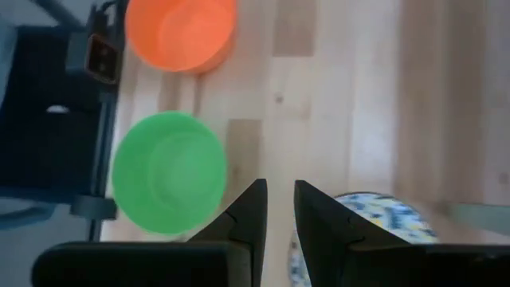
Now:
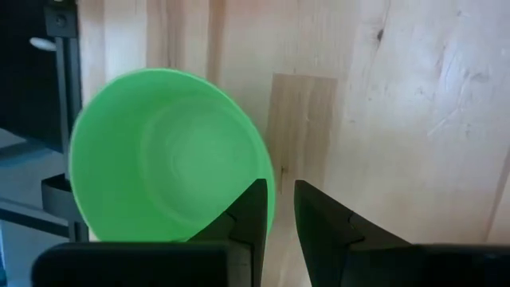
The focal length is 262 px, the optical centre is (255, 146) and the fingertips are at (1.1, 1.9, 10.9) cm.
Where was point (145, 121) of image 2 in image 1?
[154, 147]
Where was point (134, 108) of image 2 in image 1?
[149, 137]
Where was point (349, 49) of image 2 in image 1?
[266, 105]
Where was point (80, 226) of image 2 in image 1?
[95, 224]
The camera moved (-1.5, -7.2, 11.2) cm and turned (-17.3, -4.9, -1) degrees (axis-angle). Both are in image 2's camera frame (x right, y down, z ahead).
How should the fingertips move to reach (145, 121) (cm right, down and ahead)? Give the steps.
Same point in image 1: (154, 147)
Lens distortion: small
Without the rotation = (154, 147) rotated by (17.3, 4.9, 1) degrees = (176, 65)
Parallax in y = 65 - 121 = -56 px
Pixels from centre = 65 - 146 = -81 px
Depth = (focal length * move down - pixels from centre * move ahead) / parallax = (262 * (-7.2) - (-81) * 11.2) / (-56) = (-1886.4 - (-907.2)) / (-56) = -979.2 / (-56) = 17.5 cm
Right of the camera = (x - centre x) * depth / focal length = (145 - 255) * 17.5 / 262 = -7.3 cm
Down from the camera = (y - centre y) * depth / focal length = (121 - 146) * 17.5 / 262 = -1.7 cm
From the fingertips = (right, down, depth) - fingertips = (-7.3, -1.7, 17.5) - (1.1, 1.9, 10.9) = (-8.4, -3.6, 6.6) cm
Between the fingers? no
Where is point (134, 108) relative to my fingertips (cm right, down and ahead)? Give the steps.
Same point in image 1: (149, 137)
Lens distortion: small
Without the rotation = (149, 137) rotated by (17.3, 4.9, 1) degrees = (170, 54)
Parallax in y = 54 - 108 = -54 px
Pixels from centre = 54 - 146 = -92 px
Depth = (focal length * move down - pixels from centre * move ahead) / parallax = (262 * (-7.2) - (-92) * 11.2) / (-54) = (-1886.4 - (-1030.4)) / (-54) = -856 / (-54) = 15.9 cm
Right of the camera = (x - centre x) * depth / focal length = (134 - 255) * 15.9 / 262 = -7.3 cm
Down from the camera = (y - centre y) * depth / focal length = (108 - 146) * 15.9 / 262 = -2.3 cm
From the fingertips = (right, down, depth) - fingertips = (-7.3, -2.3, 15.9) - (1.1, 1.9, 10.9) = (-8.4, -4.2, 5.0) cm
Between the fingers? no
